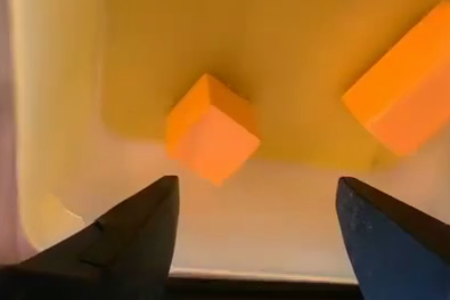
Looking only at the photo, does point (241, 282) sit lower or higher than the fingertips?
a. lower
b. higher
a
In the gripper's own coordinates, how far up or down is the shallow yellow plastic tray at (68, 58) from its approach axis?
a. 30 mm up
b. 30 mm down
a
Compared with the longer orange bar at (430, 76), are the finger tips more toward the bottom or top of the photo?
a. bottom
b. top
a
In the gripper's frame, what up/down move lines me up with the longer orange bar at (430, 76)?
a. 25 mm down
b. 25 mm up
b
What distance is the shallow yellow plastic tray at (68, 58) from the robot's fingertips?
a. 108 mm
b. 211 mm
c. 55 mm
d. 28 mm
a
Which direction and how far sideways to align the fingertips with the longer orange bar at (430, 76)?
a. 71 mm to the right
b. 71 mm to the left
a
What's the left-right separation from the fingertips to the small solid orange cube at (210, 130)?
19 mm to the left
